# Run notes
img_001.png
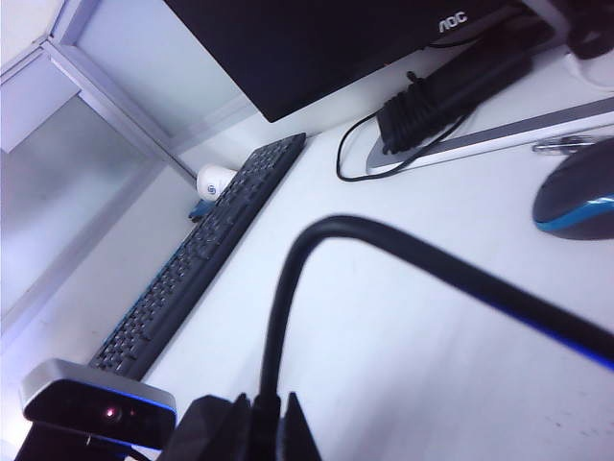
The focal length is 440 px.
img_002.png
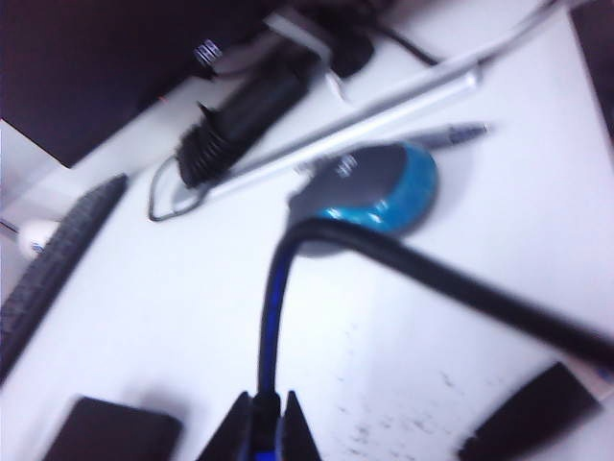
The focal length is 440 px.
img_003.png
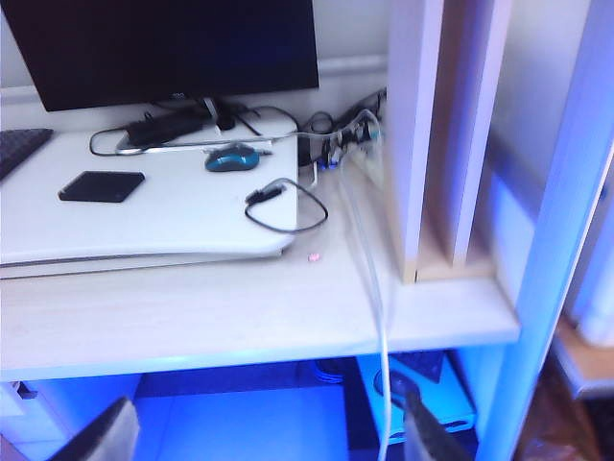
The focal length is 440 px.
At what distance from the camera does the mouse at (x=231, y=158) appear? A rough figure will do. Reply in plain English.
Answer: I'd estimate 0.75 m.
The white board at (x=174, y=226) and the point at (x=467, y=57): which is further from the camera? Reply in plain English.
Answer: The white board at (x=174, y=226), by depth.
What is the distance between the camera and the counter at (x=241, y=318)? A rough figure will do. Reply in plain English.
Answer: The counter at (x=241, y=318) sits about 0.55 m away.
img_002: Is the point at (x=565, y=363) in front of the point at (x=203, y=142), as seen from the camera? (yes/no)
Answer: Yes
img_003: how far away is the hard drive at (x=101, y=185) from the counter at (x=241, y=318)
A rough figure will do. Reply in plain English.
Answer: It's about 0.38 m.
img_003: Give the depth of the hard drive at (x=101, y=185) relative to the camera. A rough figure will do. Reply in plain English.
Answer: The depth is 0.75 m.
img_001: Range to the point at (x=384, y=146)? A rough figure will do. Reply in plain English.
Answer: Depth: 0.46 m.
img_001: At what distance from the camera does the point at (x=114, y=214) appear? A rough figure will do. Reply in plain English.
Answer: 0.85 m.
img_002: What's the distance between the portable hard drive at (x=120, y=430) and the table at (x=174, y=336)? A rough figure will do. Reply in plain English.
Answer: About 0.07 m, straight-line.
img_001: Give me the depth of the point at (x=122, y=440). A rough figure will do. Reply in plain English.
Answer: 0.22 m or so.
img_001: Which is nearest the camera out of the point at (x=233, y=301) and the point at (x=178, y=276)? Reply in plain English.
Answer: The point at (x=233, y=301) is nearer.
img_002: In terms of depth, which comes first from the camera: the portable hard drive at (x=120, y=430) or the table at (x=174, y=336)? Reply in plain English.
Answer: The portable hard drive is in front.
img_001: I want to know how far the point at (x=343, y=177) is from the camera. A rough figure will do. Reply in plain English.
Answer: It's roughly 0.49 m from the lens.
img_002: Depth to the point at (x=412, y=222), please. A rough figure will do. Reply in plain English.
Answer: 0.22 m from the camera.
